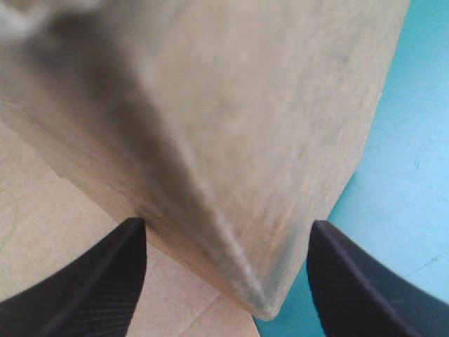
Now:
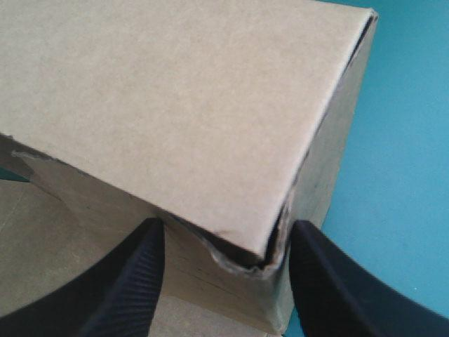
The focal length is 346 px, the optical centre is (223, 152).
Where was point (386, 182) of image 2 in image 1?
out of view
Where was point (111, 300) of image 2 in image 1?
on the gripper
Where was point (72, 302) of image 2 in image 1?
on the gripper
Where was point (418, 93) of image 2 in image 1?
out of view
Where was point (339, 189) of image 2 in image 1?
[399, 62]
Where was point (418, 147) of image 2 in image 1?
out of view
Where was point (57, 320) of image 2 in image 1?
on the gripper
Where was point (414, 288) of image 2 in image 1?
out of view
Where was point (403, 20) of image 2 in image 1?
out of view
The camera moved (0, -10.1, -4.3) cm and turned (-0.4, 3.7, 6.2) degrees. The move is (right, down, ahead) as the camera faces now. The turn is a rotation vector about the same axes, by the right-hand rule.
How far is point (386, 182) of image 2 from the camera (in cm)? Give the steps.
In image 1: out of view, so can't triangulate
Depth ≈ 27.3 cm
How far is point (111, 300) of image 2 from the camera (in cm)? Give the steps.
In image 1: it moves with the camera, so can't triangulate
Depth ≈ 7.1 cm
